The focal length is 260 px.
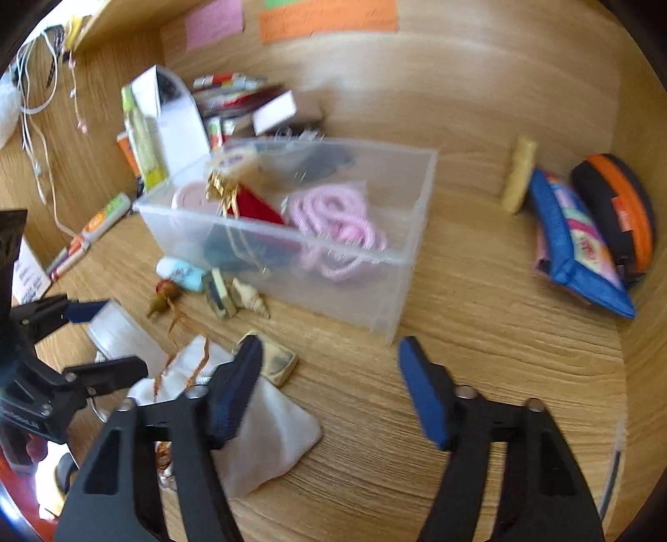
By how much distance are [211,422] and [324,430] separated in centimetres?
8.9

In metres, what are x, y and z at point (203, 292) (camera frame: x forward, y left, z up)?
(0.210, 0.112, -0.013)

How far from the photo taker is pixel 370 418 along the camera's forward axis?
0.439 feet

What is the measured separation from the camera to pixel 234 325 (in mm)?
186

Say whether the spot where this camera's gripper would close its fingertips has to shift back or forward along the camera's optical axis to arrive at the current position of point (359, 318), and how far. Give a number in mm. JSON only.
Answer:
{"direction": "forward", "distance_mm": 37}

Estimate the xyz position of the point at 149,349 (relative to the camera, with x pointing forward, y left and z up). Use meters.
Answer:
(0.128, 0.113, -0.045)

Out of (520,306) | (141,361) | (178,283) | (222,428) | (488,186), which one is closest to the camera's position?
(222,428)

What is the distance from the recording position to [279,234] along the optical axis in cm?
13.5

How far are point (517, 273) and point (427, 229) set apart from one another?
0.345 ft

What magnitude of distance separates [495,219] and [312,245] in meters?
0.25

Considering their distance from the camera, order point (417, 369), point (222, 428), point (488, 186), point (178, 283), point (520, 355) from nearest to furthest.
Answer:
point (222, 428), point (417, 369), point (520, 355), point (178, 283), point (488, 186)

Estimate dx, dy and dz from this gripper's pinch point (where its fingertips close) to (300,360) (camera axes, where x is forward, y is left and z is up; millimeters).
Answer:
(35, 20, -19)

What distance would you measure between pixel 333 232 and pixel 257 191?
125mm

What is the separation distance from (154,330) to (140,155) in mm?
326

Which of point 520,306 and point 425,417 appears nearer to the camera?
point 425,417

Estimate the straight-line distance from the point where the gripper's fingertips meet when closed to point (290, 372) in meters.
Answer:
0.04

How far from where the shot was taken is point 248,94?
0.27m

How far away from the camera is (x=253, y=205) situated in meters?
0.19

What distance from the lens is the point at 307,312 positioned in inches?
7.50

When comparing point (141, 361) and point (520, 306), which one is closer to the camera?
point (141, 361)

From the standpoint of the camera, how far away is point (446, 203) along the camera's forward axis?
0.934 feet

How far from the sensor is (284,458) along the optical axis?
0.11 meters

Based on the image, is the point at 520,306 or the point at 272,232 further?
the point at 520,306

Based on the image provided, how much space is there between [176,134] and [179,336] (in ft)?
1.03

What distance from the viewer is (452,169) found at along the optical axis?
307 mm

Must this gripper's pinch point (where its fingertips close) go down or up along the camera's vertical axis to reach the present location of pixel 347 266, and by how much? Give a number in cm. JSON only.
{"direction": "up", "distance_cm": 4.2}

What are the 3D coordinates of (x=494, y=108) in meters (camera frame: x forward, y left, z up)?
(0.220, -0.207, 0.212)
